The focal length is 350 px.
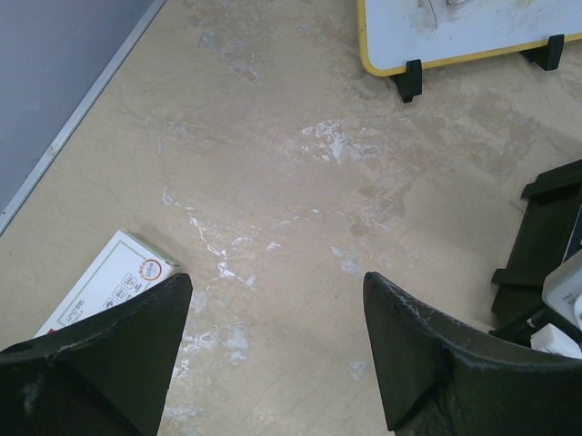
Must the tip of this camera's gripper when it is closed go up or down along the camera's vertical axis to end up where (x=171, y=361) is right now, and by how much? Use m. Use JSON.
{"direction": "down", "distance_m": 0.024}

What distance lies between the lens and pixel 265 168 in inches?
13.24

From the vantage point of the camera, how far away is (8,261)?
31.3 centimetres

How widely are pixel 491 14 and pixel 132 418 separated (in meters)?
0.401

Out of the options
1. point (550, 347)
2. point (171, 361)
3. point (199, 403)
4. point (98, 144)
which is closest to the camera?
point (171, 361)

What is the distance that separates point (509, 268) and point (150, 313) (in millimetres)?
325

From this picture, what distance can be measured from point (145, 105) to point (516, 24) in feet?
1.179

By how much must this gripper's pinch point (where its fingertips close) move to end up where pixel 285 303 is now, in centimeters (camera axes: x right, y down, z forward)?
(0.0, 5.0, 17.3)

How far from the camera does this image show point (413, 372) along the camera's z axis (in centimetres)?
8.9

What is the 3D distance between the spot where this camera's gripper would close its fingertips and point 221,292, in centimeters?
18.5

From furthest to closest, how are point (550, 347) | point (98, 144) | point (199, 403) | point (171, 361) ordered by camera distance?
1. point (98, 144)
2. point (199, 403)
3. point (550, 347)
4. point (171, 361)

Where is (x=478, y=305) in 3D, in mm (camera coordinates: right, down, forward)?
(172, 80, 330)

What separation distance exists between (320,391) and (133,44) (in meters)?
0.380

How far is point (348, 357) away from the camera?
1.041 ft

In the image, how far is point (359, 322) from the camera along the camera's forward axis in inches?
12.68

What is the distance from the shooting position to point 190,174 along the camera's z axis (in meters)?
0.332

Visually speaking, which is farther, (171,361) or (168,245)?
(168,245)

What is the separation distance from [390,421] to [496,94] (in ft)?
1.191

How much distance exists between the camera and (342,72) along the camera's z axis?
1.161 ft

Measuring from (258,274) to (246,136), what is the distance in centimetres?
13.2

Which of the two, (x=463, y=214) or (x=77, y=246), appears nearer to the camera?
(x=77, y=246)

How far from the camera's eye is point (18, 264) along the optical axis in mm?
313

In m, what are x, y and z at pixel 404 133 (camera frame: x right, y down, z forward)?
(0.107, -0.087, 0.349)

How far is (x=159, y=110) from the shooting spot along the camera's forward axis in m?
0.339

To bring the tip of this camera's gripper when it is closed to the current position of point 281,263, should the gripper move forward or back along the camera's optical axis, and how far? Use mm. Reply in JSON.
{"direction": "forward", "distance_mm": 177}

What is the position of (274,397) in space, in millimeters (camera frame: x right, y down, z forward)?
(-19, 155, 310)
